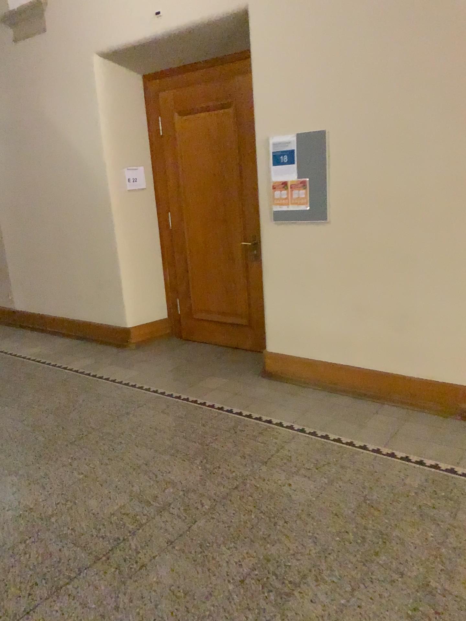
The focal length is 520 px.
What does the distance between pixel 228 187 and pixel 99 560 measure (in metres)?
3.19

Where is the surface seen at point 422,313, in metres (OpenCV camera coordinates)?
(1.21, 0.06, 3.27)

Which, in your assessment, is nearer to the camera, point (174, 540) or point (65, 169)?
point (174, 540)

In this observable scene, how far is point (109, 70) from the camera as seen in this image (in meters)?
4.62

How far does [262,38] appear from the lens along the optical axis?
3.49 metres

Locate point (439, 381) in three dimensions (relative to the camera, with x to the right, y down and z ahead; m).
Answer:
(1.33, 0.50, 3.31)

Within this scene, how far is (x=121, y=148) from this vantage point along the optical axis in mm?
4781

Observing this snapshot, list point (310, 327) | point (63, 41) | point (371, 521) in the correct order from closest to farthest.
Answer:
point (371, 521) → point (310, 327) → point (63, 41)

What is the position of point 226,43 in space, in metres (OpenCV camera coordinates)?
(-0.05, -2.07, 4.10)

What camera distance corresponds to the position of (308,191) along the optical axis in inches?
139

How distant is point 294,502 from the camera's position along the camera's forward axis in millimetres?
2525

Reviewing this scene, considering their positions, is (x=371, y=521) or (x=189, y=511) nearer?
(x=371, y=521)

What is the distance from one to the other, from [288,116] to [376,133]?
639 mm

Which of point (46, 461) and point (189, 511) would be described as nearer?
point (189, 511)

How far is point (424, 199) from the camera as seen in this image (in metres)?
3.09

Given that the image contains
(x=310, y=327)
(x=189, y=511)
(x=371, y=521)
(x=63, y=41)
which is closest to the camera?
(x=371, y=521)

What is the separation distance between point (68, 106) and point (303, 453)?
377cm

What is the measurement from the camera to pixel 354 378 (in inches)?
143

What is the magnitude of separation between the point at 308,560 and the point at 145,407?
73.0 inches

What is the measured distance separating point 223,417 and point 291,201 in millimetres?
1569

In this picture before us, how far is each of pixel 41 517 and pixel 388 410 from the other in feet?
7.14

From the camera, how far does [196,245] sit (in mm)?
4910

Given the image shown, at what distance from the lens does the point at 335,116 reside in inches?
130
